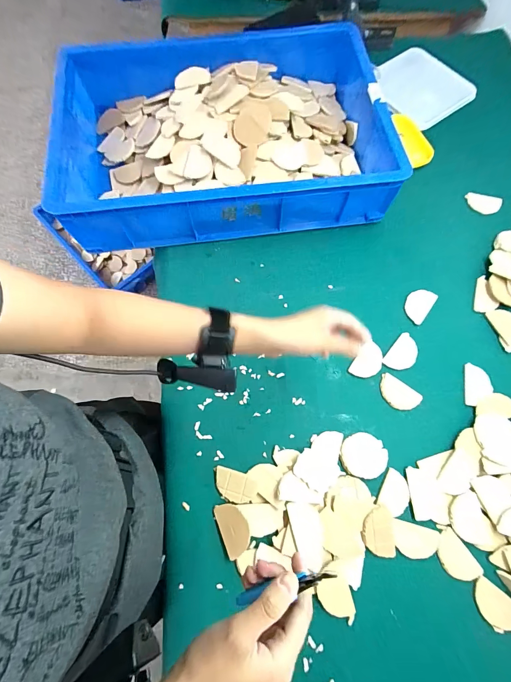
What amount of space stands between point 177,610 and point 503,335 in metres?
0.67

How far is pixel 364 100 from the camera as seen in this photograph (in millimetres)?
636

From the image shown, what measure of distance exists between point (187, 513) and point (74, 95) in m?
0.86

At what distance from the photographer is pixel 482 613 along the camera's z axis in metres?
0.41

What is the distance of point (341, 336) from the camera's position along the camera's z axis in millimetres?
369

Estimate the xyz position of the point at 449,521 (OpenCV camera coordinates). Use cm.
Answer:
(28.3, 26.4, 44.0)

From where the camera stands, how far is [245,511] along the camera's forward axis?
1.461 ft

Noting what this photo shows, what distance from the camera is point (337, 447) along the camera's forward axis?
1.571ft

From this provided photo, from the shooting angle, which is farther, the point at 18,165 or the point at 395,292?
the point at 18,165

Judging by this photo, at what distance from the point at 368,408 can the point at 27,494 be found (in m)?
0.46

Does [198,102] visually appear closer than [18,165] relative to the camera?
Yes

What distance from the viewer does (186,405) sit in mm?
506

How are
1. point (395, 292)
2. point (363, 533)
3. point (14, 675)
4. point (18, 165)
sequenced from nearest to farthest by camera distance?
point (14, 675) < point (363, 533) < point (395, 292) < point (18, 165)

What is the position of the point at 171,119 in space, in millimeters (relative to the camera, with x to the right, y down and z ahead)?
(-169, -450, 662)

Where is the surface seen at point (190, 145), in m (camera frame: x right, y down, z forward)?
(-0.120, -0.365, 0.604)

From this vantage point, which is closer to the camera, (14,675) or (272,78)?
(14,675)

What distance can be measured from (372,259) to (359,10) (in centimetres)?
83.8

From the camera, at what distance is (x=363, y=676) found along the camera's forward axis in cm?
39.1

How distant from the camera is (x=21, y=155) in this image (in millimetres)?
1856

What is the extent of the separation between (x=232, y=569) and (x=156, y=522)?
148 mm

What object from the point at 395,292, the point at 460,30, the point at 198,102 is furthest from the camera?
the point at 460,30

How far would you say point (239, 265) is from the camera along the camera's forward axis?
1.985 ft

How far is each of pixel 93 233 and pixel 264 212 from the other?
0.995ft
